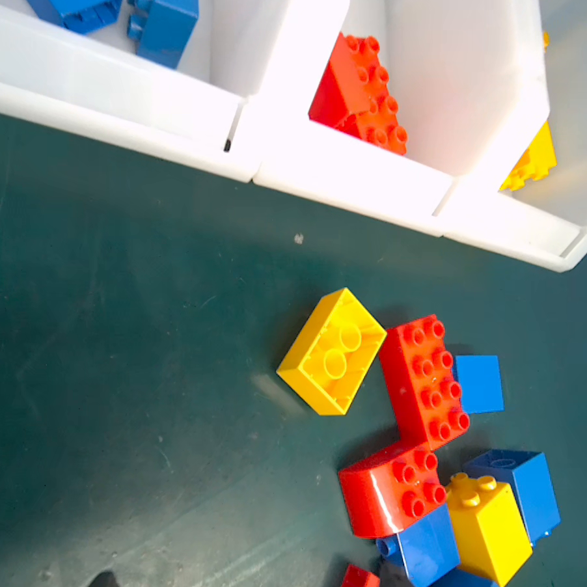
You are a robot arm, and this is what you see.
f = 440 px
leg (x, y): not found
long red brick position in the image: x=422, y=379
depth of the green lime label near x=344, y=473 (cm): green lime label not found
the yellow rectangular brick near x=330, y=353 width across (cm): 3.7
